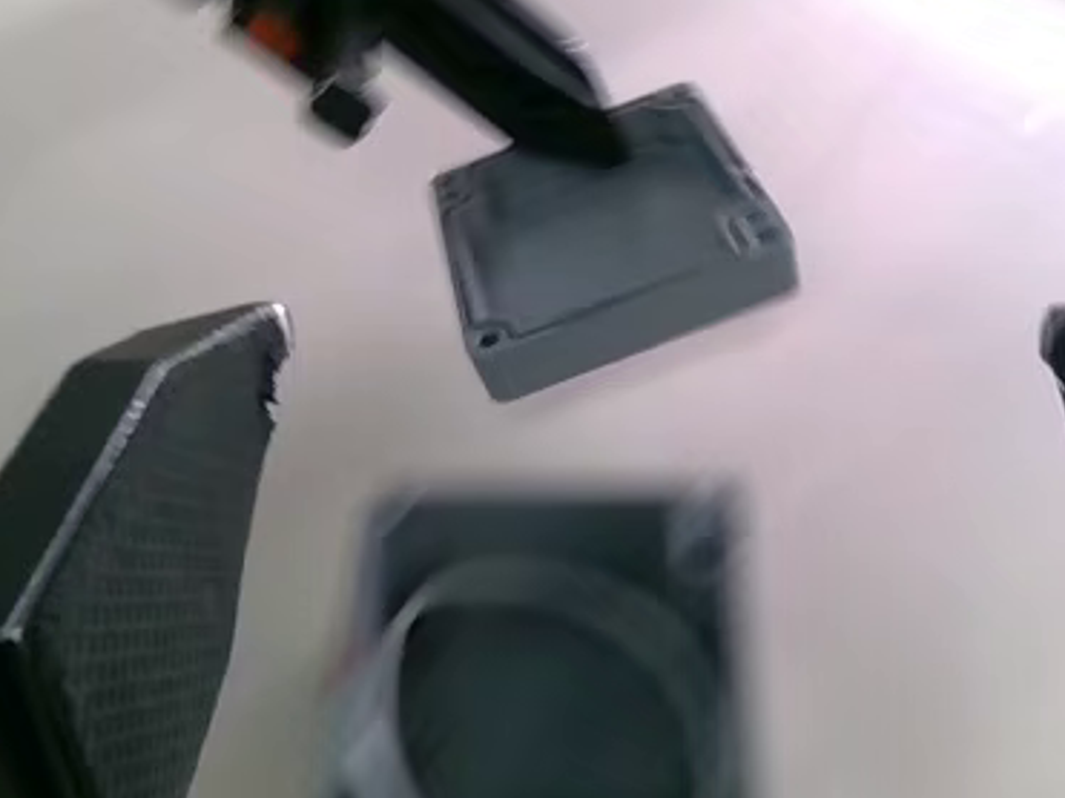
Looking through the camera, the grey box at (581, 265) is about 9.6 in away.
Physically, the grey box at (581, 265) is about 2.8 in in length.
